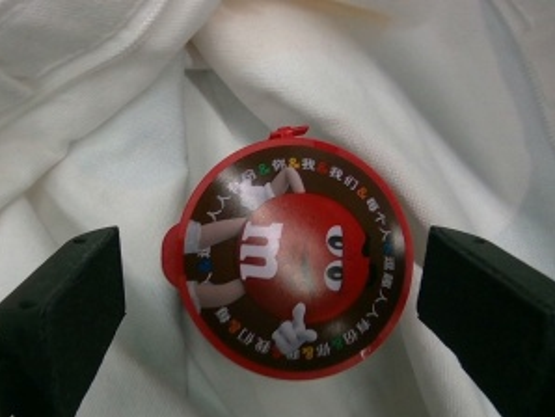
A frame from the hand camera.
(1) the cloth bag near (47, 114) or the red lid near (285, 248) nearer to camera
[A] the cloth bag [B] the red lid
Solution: B
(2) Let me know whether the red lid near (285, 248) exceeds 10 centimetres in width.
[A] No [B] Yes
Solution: A
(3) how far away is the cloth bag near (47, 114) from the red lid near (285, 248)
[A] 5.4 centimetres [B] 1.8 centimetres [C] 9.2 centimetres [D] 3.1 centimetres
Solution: C
